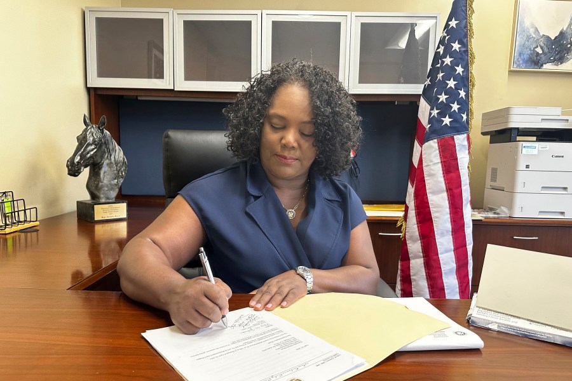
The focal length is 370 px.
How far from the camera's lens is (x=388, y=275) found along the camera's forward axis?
233 cm

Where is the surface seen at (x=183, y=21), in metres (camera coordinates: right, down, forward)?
(-0.63, -1.04, 2.25)

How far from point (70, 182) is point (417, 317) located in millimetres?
2105

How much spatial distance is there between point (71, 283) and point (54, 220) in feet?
3.44

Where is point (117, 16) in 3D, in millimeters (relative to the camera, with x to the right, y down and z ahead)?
(-1034, -1065, 2244)

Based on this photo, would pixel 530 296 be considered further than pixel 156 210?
No

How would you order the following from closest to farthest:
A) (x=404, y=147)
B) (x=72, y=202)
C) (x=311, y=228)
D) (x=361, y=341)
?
1. (x=361, y=341)
2. (x=311, y=228)
3. (x=72, y=202)
4. (x=404, y=147)

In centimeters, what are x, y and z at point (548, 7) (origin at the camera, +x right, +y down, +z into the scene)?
(182, -127, 254)

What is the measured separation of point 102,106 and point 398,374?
248 cm

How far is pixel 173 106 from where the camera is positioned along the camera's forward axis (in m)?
2.65

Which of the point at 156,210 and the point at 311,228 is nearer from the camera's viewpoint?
the point at 311,228

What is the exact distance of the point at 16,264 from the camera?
111 cm

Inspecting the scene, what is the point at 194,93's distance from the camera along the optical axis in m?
2.38

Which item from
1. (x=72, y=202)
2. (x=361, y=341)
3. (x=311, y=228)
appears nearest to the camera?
(x=361, y=341)

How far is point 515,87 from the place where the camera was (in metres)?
2.63

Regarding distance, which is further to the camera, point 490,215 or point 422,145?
point 490,215

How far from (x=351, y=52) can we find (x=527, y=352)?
6.63ft

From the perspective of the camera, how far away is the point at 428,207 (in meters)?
1.80

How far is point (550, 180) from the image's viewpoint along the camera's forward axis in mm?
2184

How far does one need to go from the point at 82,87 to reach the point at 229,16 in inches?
39.6

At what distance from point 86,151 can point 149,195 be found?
39.9 inches

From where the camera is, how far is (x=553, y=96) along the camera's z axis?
263 centimetres

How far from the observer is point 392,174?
2.73 meters
